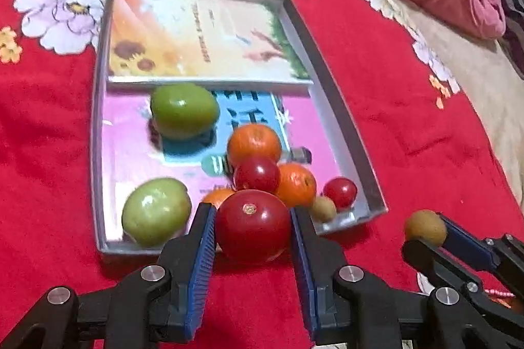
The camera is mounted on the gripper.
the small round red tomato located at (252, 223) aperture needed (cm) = 2.7
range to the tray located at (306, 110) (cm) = 32.7
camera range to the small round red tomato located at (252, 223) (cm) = 10.5
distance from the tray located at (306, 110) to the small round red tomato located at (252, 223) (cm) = 23.4
